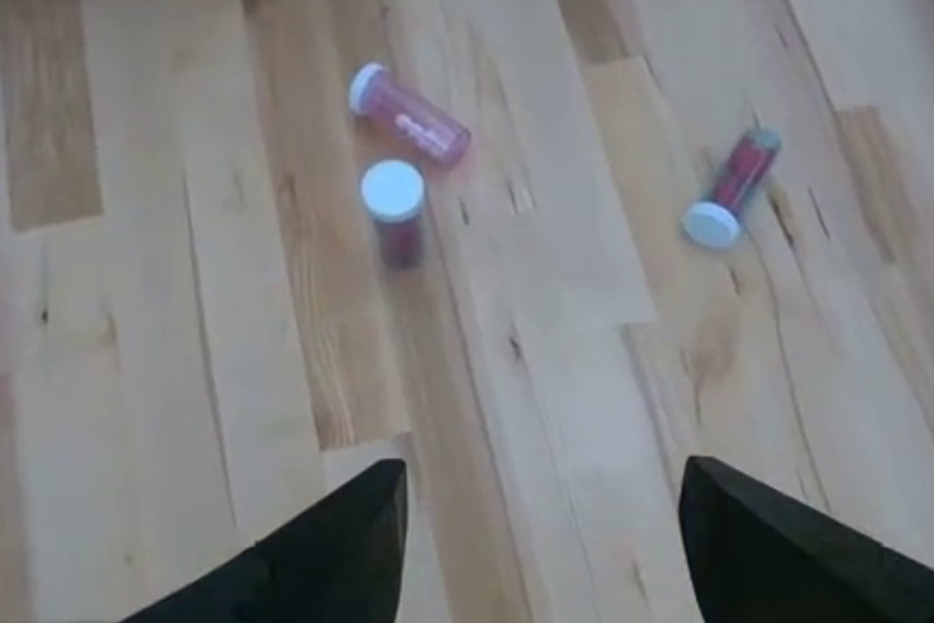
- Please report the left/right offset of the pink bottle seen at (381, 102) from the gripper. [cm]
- With respect to the gripper tips, the lateral displacement of the pink bottle seen at (381, 102) is 6.3 cm to the left.
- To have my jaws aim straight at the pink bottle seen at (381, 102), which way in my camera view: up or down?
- The gripper, to aim squarely at the pink bottle seen at (381, 102), must move in the image up.
